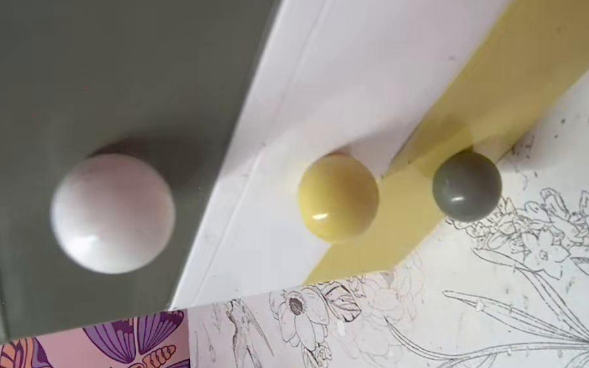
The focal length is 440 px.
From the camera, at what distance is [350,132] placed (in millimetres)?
148

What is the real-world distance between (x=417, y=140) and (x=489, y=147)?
0.051 m

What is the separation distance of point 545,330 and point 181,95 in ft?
0.617

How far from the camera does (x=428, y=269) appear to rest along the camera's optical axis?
25.7 centimetres

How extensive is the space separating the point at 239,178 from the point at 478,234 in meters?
0.143

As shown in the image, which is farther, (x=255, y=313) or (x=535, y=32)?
(x=255, y=313)

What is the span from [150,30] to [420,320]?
0.226 metres

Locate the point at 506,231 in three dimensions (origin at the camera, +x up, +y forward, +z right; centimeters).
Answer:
(-2.2, 21.3, 10.6)

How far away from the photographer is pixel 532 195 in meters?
0.201

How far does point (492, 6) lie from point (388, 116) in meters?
0.042

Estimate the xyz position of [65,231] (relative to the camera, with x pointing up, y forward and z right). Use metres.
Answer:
(-0.011, 0.107, -0.055)

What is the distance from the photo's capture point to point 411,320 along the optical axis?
0.269m

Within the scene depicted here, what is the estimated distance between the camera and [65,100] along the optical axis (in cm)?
10.2

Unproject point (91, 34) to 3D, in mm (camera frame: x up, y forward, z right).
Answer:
(28, 93, -41)

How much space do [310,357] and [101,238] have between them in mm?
302

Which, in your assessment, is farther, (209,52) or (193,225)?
(193,225)

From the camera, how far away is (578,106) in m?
0.184

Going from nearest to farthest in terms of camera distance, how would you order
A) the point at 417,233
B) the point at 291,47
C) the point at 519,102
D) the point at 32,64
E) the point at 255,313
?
1. the point at 32,64
2. the point at 291,47
3. the point at 519,102
4. the point at 417,233
5. the point at 255,313

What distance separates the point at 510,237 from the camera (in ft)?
0.692

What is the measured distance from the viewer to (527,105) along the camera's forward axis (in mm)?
180

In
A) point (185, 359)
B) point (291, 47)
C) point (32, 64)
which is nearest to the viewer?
point (32, 64)

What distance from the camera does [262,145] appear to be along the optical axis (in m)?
0.138

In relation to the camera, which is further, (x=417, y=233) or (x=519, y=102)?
(x=417, y=233)
